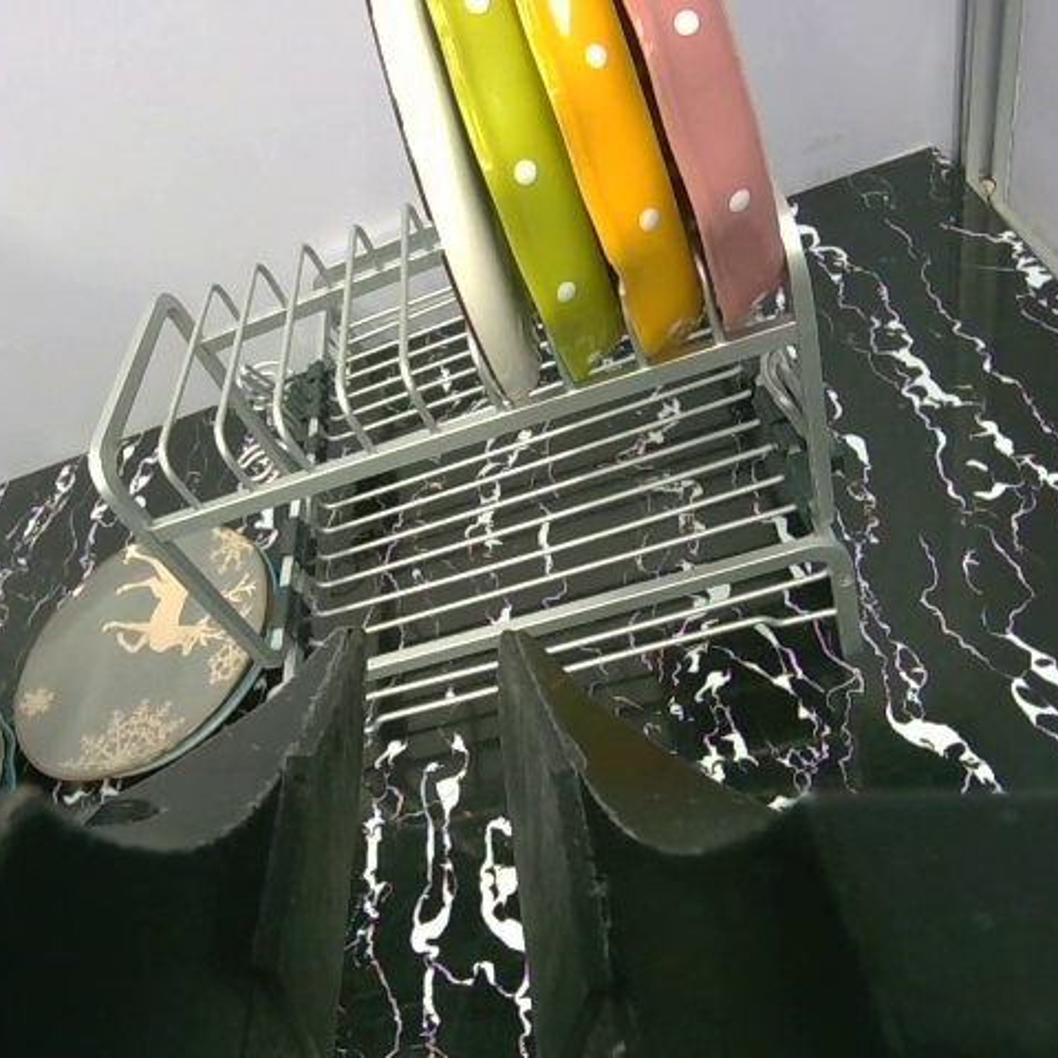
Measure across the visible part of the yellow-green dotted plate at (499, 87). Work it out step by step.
Real size ≈ 2.6 cm
Edges: (491, 194), (570, 166)
Size in pixels = √((570 − 491)² + (194 − 166)²) = 84 px
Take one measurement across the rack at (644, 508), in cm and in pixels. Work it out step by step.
Real size ≈ 30.4 cm
Edges: (114, 507), (823, 402)
Size in pixels = √((823 − 114)² + (507 − 402)²) = 717 px
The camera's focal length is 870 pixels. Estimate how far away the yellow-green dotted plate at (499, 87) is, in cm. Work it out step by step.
Depth = focal length × real size / size in pixels = 870 × 2.6 / 84 = 26.9 cm
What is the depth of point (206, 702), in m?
0.570
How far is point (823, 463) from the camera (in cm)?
36.9
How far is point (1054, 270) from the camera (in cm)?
54.5
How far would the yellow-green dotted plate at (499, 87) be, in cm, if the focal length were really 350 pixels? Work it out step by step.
Depth = focal length × real size / size in pixels = 350 × 2.6 / 84 = 10.8 cm
